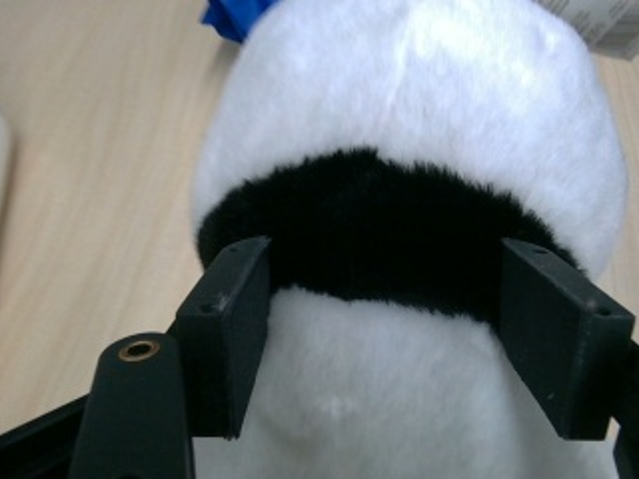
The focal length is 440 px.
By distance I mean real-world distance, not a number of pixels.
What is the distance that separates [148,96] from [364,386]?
29.4cm

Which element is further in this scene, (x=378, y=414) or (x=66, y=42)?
(x=66, y=42)

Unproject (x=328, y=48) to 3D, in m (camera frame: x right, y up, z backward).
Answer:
(0.002, 0.049, -0.112)

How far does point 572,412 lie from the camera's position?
6.9 cm

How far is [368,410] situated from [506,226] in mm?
51

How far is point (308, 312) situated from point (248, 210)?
0.027m

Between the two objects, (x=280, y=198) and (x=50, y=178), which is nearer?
(x=280, y=198)

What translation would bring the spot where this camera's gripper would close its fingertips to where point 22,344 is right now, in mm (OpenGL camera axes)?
(-174, -49, -126)

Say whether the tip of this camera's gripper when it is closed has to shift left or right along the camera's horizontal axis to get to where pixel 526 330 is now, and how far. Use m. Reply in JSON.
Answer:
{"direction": "right", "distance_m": 0.024}

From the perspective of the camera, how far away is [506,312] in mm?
89

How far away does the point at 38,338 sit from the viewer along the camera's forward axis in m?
0.239

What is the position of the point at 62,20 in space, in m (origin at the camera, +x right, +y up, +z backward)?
(-0.230, 0.197, -0.400)

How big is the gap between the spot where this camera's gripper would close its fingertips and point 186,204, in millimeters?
181

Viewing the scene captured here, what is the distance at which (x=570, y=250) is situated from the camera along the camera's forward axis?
0.094 metres

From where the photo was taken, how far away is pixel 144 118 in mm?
310

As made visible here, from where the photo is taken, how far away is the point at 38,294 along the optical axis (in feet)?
0.831

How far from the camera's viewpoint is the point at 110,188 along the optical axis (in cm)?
28.2

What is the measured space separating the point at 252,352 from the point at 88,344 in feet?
0.607

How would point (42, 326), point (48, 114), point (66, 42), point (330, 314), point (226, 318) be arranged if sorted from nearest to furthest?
point (226, 318) < point (330, 314) < point (42, 326) < point (48, 114) < point (66, 42)

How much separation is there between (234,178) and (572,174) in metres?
0.075

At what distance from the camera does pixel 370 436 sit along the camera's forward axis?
97 millimetres

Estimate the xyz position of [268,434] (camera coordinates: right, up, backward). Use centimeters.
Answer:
(-1.1, -4.1, -9.1)

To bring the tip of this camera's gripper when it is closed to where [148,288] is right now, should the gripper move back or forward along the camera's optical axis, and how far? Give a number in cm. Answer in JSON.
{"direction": "forward", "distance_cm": 12.7}

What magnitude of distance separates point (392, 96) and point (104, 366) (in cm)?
8.3

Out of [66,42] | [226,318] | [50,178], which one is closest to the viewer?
[226,318]

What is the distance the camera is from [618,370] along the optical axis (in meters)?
0.066
